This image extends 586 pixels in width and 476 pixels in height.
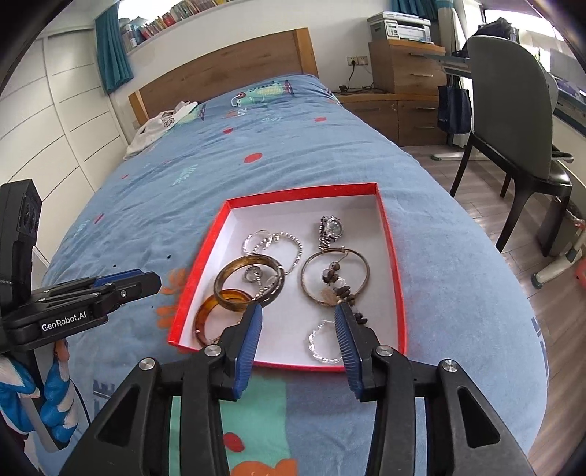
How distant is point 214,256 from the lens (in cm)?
26.4

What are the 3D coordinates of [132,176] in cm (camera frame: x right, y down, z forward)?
(-67.5, -29.8, 70.2)

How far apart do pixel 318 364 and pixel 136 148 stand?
1664mm

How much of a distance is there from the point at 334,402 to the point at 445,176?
57.15 inches

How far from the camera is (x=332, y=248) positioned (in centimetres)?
24.5

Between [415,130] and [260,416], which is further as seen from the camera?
[415,130]

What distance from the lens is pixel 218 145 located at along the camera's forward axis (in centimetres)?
63.5

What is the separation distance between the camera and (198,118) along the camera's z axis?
44.59 inches

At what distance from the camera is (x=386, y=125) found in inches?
53.32

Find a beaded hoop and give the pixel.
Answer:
(335,276)

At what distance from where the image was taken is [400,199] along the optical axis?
11.27 inches

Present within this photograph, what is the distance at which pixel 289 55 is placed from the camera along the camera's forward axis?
1.21 meters

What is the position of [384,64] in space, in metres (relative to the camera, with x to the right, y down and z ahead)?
(0.617, -1.318, 1.119)

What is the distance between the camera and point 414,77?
1069 mm

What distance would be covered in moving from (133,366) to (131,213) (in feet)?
1.33

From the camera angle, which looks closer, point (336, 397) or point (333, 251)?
point (336, 397)

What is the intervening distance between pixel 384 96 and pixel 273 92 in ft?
2.47

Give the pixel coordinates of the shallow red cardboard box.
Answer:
[397, 289]
